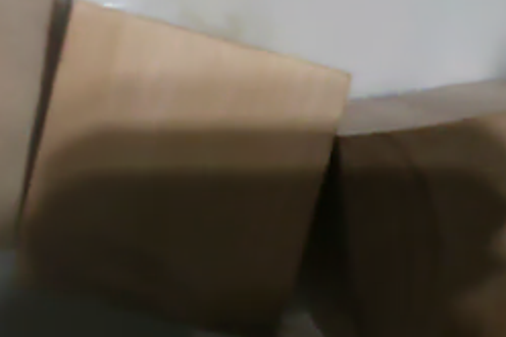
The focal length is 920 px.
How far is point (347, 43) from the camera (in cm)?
24.3
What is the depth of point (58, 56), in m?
0.182
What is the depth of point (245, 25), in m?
0.240
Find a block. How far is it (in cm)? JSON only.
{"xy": [190, 127], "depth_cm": 18.5}
